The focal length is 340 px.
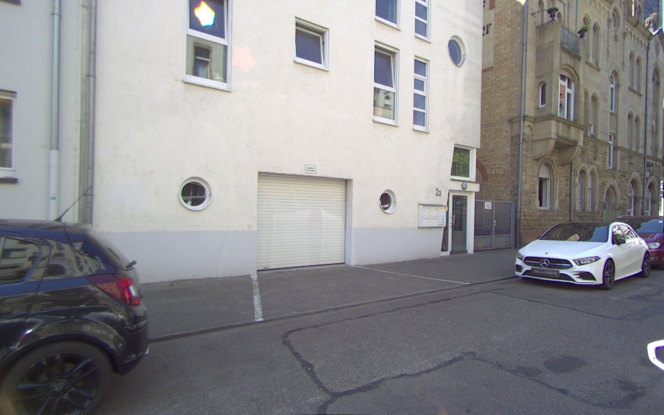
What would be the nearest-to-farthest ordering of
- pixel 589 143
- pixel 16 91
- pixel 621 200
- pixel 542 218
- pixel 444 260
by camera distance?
pixel 16 91 < pixel 444 260 < pixel 542 218 < pixel 589 143 < pixel 621 200

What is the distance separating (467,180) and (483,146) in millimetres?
4455

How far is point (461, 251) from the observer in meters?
12.1

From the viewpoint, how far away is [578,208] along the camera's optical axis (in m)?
17.7

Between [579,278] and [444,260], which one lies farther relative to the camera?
[444,260]

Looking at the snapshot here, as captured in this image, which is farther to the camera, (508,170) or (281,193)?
(508,170)

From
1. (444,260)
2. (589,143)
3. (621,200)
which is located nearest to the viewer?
(444,260)

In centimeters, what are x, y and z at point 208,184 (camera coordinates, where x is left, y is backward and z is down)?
(269, -725, -53)

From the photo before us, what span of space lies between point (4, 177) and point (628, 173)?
95.1ft

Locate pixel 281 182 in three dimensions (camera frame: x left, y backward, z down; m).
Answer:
(1.34, -8.54, -0.66)

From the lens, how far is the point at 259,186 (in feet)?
26.9

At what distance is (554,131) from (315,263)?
11971mm

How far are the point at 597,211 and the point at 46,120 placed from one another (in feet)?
77.2

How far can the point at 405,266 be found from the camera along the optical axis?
364 inches

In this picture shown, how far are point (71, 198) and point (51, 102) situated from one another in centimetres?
156

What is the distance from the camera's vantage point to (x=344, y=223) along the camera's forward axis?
31.5 feet

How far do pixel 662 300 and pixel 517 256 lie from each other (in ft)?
8.68

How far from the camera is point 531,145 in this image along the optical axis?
48.1 feet

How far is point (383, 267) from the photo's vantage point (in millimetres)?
9193

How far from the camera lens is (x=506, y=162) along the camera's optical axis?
48.5ft

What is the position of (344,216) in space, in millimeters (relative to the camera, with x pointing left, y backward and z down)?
(-276, -9592, 184)

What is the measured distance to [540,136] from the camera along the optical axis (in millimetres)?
14313

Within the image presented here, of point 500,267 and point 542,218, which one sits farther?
point 542,218
